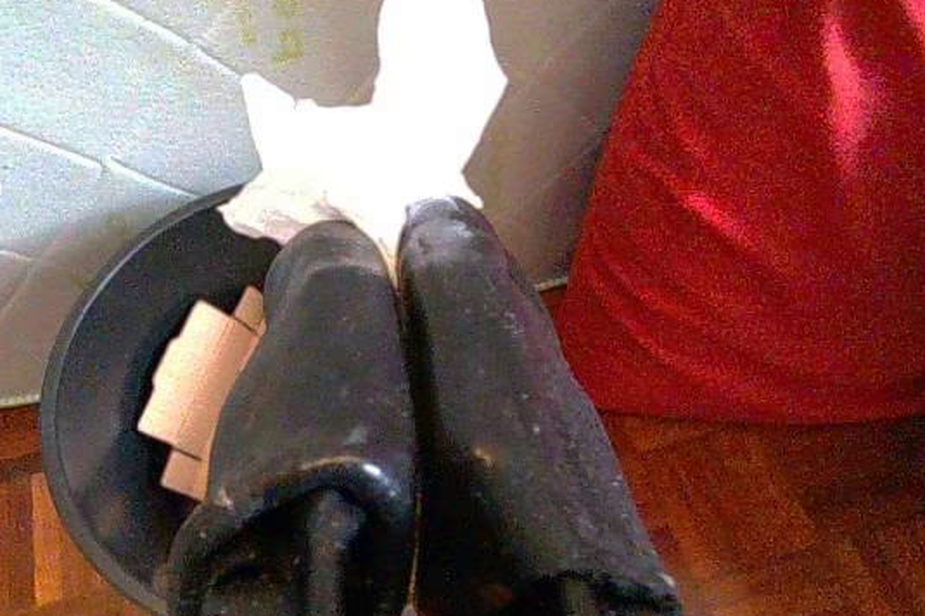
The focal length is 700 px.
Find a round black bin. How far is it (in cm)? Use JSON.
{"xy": [121, 518], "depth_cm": 41.5}
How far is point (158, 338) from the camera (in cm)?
47.4
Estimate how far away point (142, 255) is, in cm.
42.5
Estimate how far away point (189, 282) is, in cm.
47.2
